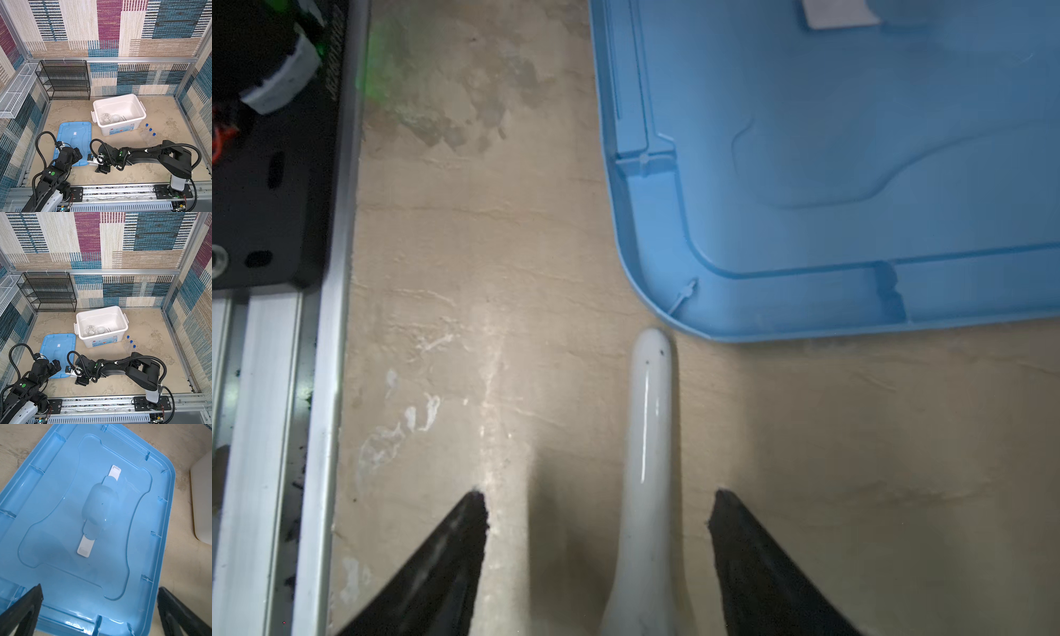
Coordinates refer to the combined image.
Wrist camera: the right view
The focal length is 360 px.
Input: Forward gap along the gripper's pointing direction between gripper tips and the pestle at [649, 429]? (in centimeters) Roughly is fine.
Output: 2 cm
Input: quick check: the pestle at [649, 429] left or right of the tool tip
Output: Right
